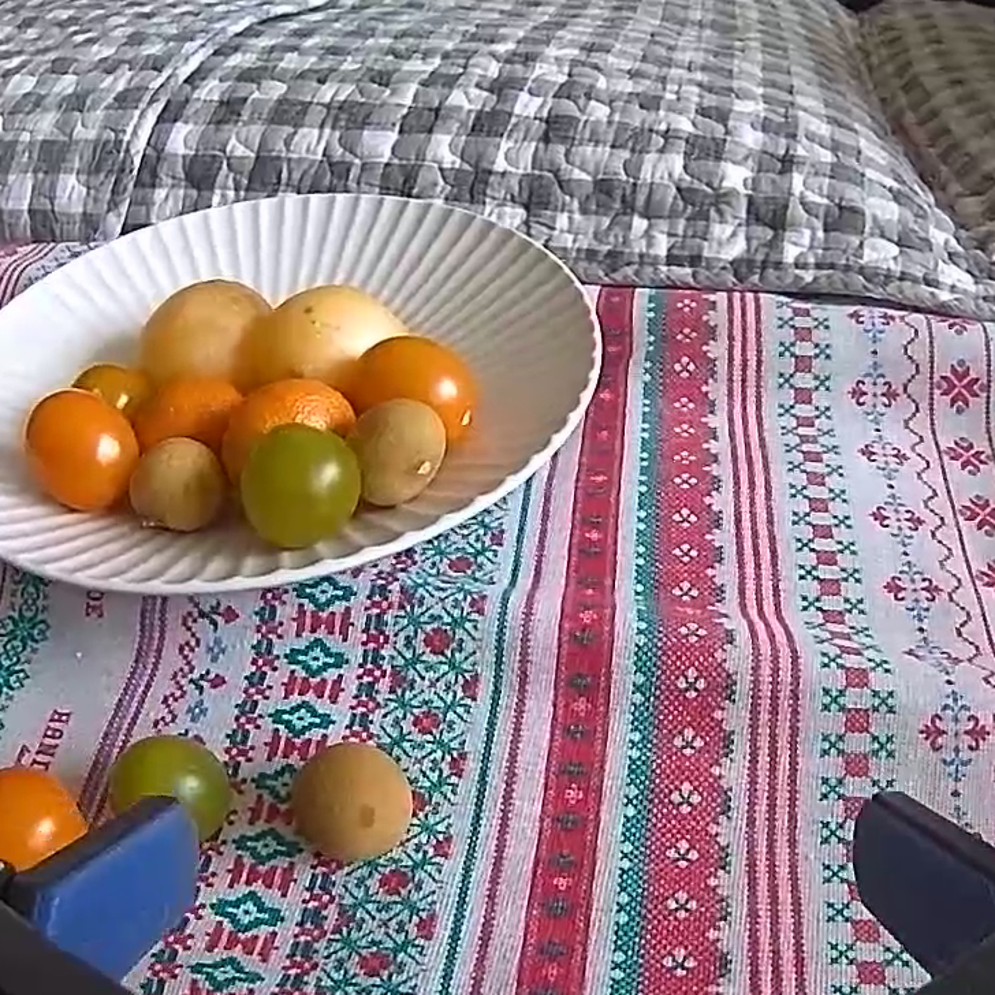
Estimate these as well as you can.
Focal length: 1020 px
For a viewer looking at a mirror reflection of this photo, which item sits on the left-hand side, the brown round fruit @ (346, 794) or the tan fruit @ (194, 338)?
The brown round fruit
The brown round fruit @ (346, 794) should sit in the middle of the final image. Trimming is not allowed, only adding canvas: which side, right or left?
Left
